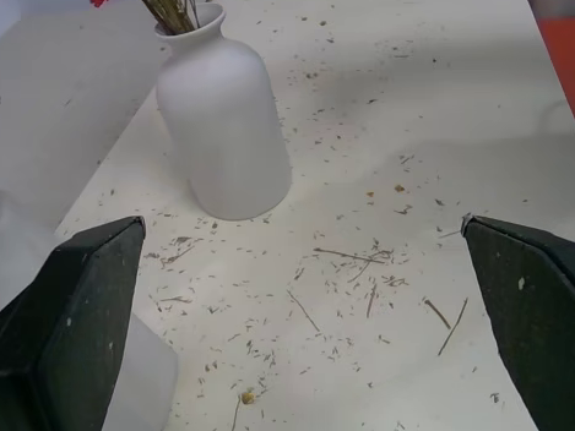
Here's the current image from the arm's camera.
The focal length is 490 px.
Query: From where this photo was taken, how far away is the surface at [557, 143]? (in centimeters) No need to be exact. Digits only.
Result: 34
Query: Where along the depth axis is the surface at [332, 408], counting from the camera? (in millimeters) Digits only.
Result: 241
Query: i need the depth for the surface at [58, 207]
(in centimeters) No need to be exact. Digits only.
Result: 40
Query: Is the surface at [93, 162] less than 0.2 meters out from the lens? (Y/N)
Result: N
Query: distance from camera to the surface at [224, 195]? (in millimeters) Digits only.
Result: 329
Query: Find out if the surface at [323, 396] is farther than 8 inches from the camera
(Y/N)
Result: Y
